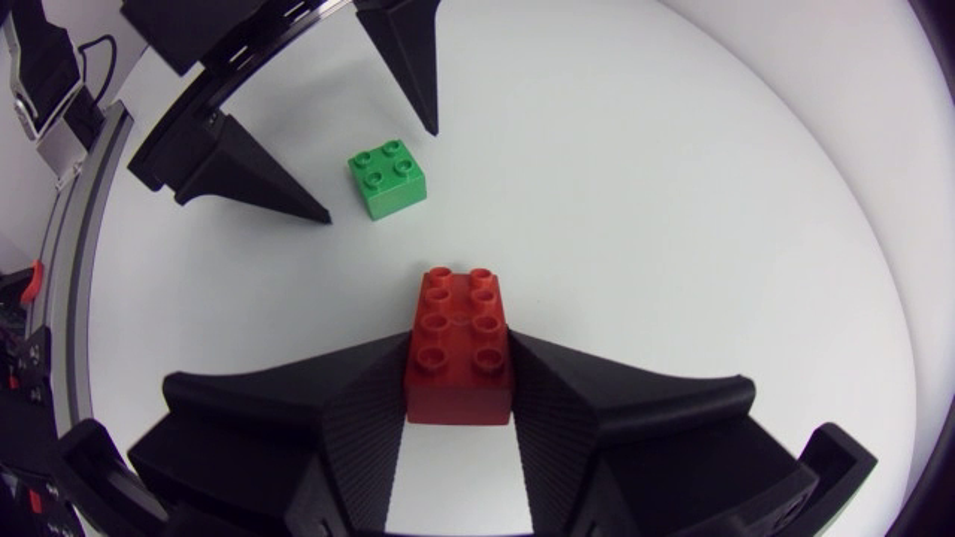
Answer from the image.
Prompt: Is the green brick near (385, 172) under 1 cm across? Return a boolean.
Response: false

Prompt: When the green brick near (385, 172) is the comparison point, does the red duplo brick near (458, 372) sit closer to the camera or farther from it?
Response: closer

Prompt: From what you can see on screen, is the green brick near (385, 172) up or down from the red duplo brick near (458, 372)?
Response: up

